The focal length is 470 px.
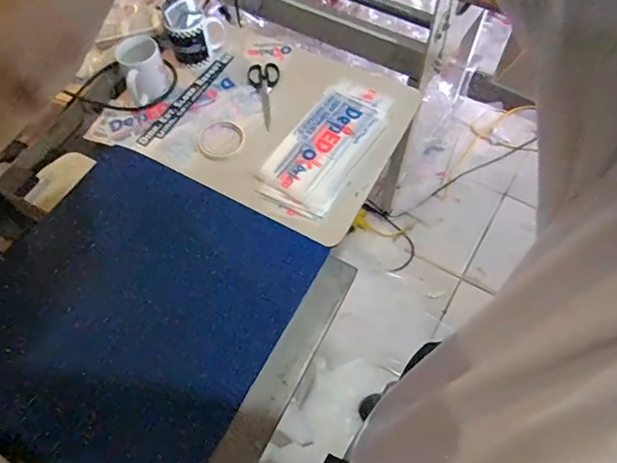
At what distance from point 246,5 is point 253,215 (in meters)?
0.773

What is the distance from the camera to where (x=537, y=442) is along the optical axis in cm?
22.5

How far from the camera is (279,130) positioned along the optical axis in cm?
92.5

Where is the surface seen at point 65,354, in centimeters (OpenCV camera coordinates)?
(-37.6, 18.9, 69.9)

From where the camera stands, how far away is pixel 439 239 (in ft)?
5.501

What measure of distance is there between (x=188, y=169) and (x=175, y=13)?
0.312 meters

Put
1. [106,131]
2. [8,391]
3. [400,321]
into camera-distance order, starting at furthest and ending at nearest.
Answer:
1. [400,321]
2. [106,131]
3. [8,391]

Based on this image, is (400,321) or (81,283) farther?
(400,321)

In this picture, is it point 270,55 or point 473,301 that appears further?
point 473,301

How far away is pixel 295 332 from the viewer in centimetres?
59.1

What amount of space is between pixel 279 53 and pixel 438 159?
3.193 ft

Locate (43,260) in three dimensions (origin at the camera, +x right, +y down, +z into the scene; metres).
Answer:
(-0.421, 0.047, 0.720)

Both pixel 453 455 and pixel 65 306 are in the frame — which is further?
pixel 65 306

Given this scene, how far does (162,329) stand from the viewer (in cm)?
72.8

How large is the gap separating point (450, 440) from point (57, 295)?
0.649m

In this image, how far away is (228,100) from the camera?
93.5 cm

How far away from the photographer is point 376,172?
85.4cm

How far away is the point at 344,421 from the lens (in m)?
1.308

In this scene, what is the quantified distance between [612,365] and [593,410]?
0.070ft

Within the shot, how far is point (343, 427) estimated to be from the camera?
1285 mm

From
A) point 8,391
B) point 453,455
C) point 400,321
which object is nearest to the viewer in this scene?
point 453,455

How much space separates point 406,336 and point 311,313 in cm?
96.4

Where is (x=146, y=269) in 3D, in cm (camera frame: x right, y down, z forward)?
(-26.0, 6.1, 73.3)
